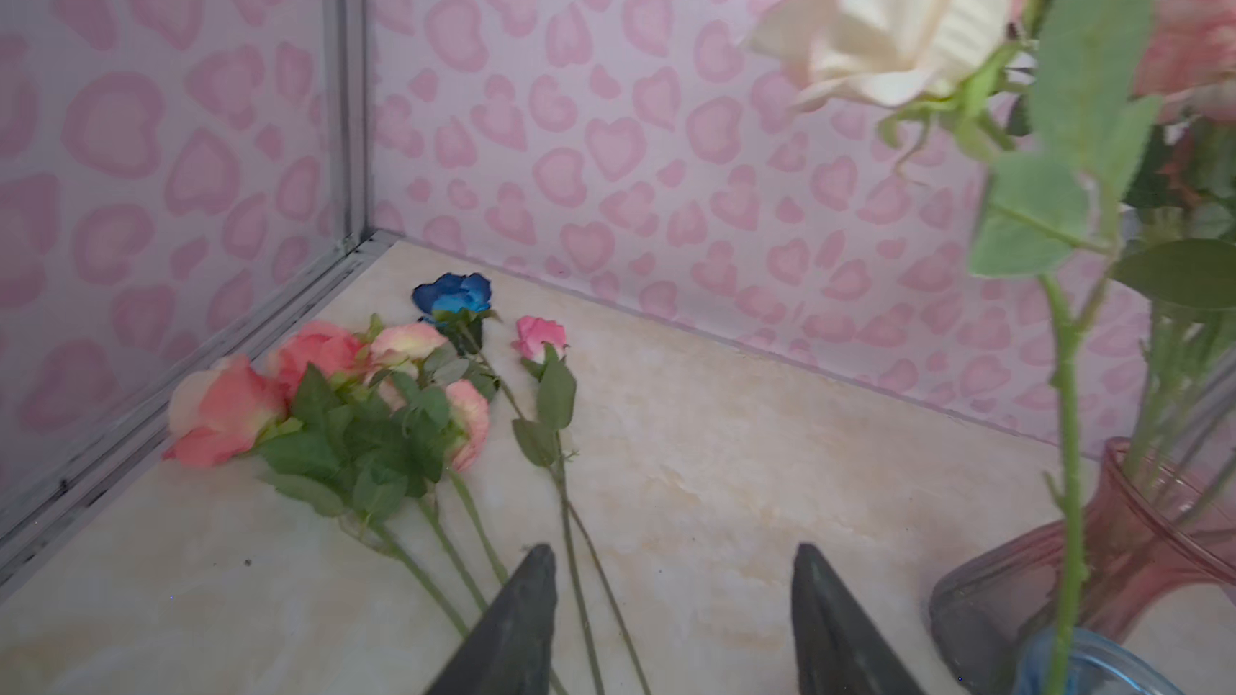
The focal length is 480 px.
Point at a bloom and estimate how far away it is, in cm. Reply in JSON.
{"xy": [224, 401], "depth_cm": 33.8}
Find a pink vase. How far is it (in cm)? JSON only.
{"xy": [993, 599], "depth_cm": 38.4}
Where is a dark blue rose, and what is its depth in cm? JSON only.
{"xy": [460, 290], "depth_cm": 49.1}
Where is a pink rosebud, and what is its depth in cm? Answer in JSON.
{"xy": [465, 398], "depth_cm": 40.0}
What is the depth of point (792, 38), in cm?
12.8
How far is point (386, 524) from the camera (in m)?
0.354
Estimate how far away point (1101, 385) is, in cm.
72.2
